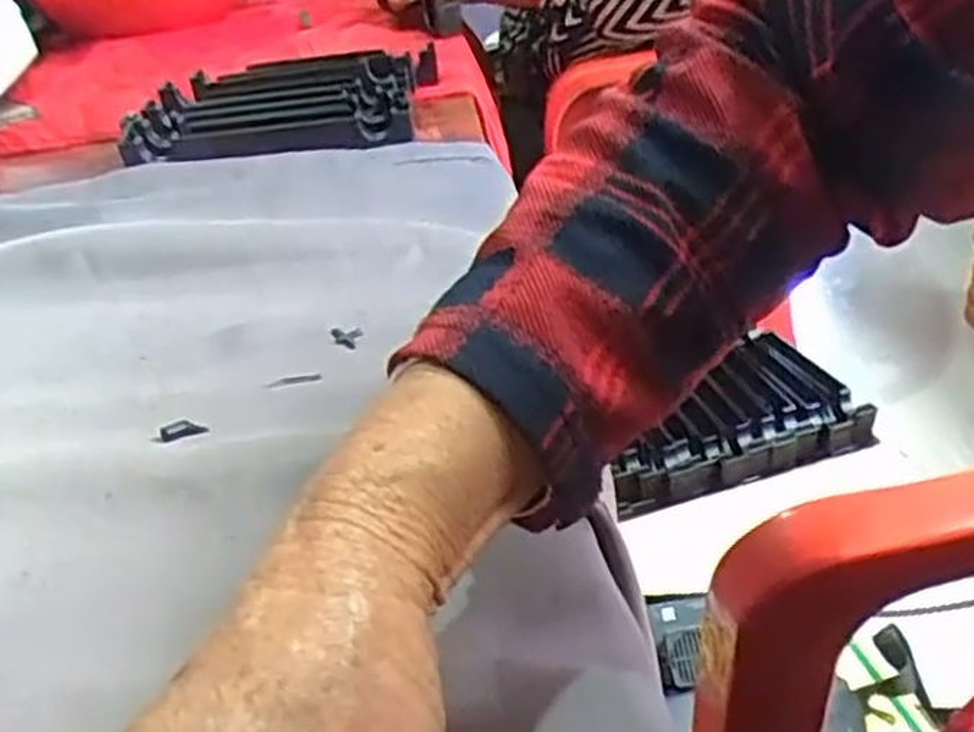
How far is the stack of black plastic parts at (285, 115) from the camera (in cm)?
68.9
